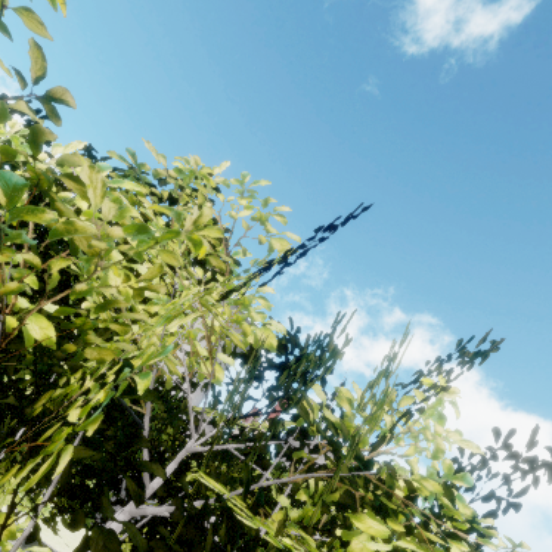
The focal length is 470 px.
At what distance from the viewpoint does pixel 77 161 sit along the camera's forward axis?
1.59m

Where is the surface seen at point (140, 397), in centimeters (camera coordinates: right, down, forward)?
(-81, 73, 264)

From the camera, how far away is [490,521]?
286 centimetres

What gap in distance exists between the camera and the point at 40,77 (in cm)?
142

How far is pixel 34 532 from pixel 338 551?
2.73 meters

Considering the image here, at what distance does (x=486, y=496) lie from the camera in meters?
3.28

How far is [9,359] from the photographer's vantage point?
8.96 ft

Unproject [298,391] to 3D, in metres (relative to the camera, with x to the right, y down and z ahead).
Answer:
(0.15, 0.89, 3.50)

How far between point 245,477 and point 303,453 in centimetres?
48

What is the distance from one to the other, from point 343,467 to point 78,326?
7.17 feet

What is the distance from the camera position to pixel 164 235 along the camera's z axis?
5.39 feet

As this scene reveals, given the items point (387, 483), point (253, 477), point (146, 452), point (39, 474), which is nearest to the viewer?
point (39, 474)

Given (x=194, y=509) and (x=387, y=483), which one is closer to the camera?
(x=387, y=483)

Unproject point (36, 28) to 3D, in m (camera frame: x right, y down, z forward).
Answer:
(-0.67, -0.67, 1.33)

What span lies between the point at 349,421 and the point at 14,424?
2.82 meters

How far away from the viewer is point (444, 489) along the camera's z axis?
9.77 ft

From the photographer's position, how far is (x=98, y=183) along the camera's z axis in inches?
54.3

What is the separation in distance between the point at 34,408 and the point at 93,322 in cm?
100

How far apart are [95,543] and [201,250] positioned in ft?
6.09

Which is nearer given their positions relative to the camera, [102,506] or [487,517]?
[102,506]

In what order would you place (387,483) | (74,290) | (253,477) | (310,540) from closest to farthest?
(74,290) < (387,483) < (310,540) < (253,477)

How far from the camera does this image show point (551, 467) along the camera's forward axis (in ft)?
9.92

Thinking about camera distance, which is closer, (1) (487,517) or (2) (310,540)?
(1) (487,517)
